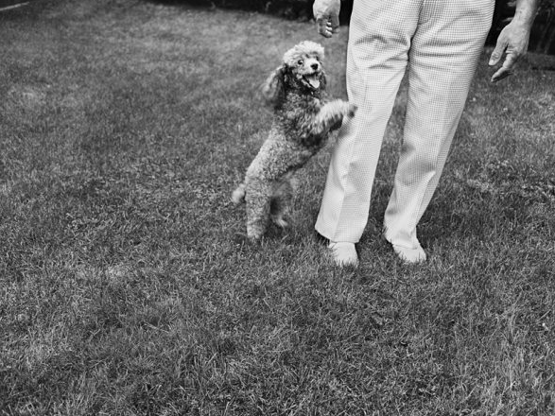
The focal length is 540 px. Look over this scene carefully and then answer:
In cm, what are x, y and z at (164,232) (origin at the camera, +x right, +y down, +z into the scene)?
(-71, 15, 338)

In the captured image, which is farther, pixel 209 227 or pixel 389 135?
pixel 389 135

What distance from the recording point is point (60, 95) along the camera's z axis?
606 cm

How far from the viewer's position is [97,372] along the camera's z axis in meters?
2.27

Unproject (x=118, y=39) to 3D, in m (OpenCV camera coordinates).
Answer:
(-2.72, -2.89, 9.28)

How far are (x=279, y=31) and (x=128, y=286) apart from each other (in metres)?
7.65

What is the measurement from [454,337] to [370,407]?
0.58 m

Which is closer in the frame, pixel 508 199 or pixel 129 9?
pixel 508 199

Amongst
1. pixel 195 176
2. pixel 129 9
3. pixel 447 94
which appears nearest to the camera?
pixel 447 94

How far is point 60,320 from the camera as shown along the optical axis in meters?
2.62

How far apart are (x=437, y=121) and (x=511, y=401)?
55.8 inches

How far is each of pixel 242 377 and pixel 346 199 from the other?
1144mm

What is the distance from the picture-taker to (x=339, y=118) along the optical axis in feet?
9.21

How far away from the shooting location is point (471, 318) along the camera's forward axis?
8.28 feet

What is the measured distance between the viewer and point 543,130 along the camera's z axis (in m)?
4.92

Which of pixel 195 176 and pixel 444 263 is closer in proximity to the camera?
pixel 444 263

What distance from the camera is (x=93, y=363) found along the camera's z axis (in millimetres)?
2352

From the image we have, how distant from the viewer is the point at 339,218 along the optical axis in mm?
2979

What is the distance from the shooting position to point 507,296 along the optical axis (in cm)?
269

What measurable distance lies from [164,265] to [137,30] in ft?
26.2

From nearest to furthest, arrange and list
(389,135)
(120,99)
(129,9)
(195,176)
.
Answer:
(195,176), (389,135), (120,99), (129,9)

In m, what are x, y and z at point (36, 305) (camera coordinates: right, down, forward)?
(-1.21, 0.49, 2.71)

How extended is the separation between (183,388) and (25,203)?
217cm
